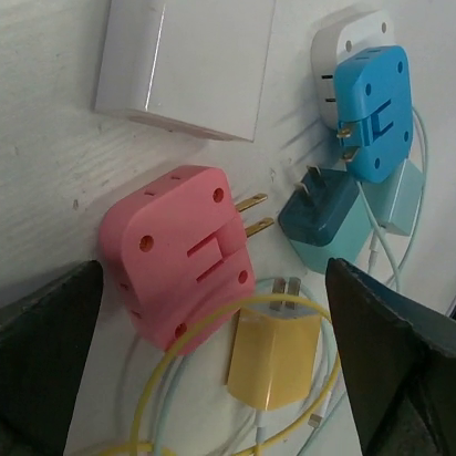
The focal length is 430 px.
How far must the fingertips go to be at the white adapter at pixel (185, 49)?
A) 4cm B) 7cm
B)

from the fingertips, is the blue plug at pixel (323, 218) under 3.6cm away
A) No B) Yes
A)

